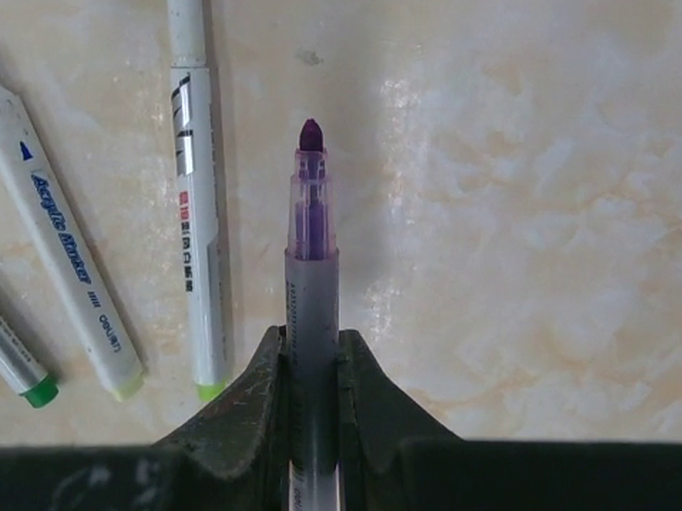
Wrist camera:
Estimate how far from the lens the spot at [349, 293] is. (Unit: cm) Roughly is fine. approximately 17 centimeters
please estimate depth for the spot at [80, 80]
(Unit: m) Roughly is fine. approximately 0.15 meters
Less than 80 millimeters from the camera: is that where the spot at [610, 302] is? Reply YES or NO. NO
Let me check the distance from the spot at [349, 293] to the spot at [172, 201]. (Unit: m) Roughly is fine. approximately 0.06 meters
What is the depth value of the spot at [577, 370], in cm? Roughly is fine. approximately 19 centimeters
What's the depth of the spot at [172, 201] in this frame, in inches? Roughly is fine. approximately 6 inches
